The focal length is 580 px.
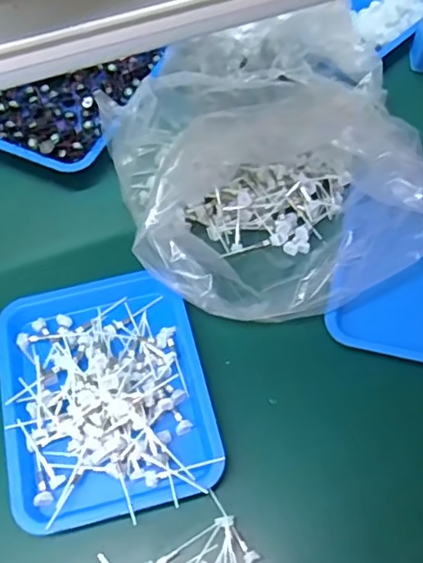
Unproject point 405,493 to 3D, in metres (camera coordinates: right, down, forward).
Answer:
(0.212, 0.231, 0.609)

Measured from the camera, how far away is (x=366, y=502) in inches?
23.67

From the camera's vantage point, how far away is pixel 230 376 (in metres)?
0.68

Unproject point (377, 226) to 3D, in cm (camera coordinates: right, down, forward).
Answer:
(20.7, -6.8, 72.0)

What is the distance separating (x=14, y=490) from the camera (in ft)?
1.95

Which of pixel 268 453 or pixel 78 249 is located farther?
pixel 78 249

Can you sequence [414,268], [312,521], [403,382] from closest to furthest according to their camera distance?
[312,521] → [403,382] → [414,268]

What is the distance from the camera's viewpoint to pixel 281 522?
59.0cm

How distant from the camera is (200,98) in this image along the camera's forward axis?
0.88m

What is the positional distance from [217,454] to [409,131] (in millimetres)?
457

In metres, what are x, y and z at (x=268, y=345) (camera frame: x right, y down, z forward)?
(0.071, 0.079, 0.704)

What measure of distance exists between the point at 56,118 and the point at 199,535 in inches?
25.43

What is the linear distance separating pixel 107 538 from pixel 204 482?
11.3cm

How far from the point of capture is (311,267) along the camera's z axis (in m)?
0.73

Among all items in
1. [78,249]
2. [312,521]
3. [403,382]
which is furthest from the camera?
[78,249]

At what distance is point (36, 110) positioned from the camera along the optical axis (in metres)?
0.91

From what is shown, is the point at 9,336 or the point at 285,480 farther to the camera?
the point at 9,336

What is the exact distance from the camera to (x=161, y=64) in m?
0.95

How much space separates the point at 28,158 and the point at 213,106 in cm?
28.6

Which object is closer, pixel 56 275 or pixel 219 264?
pixel 219 264

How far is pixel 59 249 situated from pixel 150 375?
275mm

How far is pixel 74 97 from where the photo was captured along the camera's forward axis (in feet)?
3.08

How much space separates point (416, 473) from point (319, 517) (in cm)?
12.2
